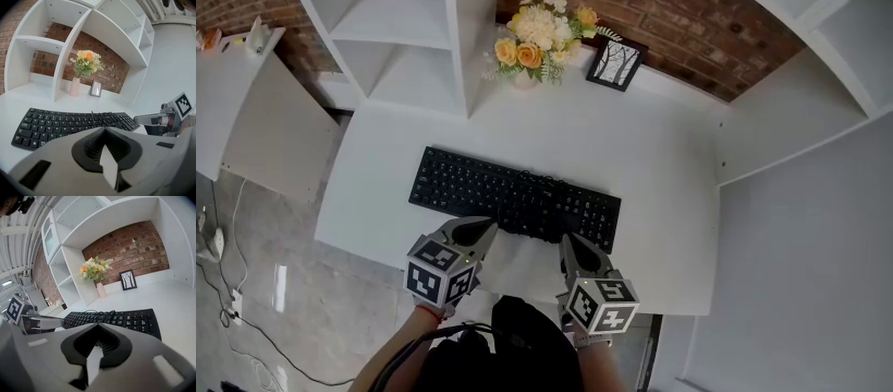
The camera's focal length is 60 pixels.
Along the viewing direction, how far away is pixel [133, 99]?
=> 57.4 centimetres
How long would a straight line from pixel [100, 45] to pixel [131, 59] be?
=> 34.8 centimetres
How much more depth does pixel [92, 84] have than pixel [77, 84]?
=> 16.1 centimetres
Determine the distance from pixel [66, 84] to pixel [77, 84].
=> 13.7 centimetres
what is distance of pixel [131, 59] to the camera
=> 47.4 centimetres
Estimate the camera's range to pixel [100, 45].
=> 45.8 centimetres
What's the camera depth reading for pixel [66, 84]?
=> 42.7 centimetres
